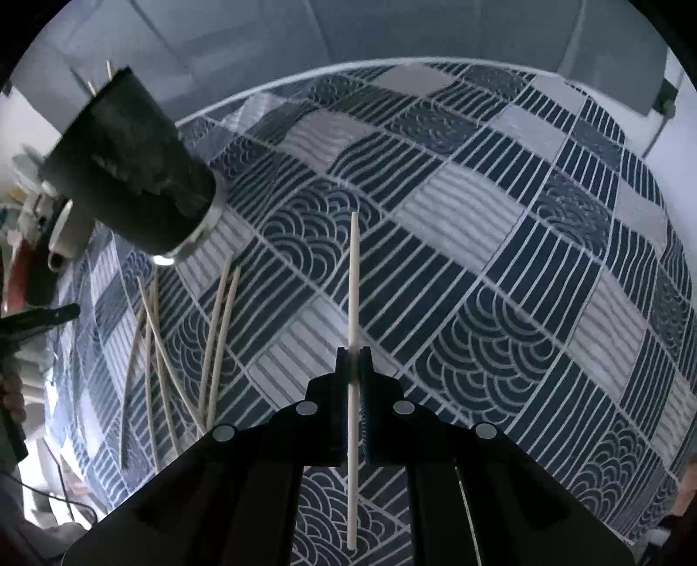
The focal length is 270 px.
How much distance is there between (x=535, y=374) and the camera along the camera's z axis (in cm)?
12.8

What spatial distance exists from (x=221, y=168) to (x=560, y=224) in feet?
1.071

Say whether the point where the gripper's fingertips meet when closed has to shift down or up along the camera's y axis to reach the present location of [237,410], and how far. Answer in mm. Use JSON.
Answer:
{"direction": "down", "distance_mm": 46}

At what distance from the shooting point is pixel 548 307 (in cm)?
13.8

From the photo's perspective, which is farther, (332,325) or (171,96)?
(171,96)

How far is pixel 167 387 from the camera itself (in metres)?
0.174

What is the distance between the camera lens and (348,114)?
0.234m

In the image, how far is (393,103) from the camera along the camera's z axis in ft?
0.749

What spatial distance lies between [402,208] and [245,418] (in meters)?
0.182

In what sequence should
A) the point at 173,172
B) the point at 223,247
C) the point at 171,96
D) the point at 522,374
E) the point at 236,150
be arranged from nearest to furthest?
the point at 522,374 → the point at 173,172 → the point at 223,247 → the point at 236,150 → the point at 171,96

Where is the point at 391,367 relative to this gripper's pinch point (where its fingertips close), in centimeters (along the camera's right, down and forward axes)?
(2.4, 0.8, 2.0)

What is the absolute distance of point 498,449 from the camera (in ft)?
0.199

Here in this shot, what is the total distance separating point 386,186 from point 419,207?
0.032m

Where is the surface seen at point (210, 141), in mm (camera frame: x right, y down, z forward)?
(-180, -195, 279)

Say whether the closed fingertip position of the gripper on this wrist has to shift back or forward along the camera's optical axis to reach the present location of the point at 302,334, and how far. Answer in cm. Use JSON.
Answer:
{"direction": "forward", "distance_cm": 3.7}

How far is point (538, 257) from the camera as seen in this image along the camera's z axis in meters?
0.150

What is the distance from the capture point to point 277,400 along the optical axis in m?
0.155

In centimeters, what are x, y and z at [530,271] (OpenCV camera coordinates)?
(12.1, -1.2, 14.8)

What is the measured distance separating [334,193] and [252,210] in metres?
0.073

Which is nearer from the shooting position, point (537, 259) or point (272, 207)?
point (537, 259)

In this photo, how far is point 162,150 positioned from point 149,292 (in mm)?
140

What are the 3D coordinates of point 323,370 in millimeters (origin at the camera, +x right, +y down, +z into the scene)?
(-15, 49, 156)

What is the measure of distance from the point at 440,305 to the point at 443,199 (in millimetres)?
80

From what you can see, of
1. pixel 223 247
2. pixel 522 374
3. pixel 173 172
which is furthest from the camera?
pixel 223 247

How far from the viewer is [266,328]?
173 millimetres

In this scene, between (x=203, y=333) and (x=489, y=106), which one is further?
(x=489, y=106)

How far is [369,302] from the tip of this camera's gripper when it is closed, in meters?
0.047
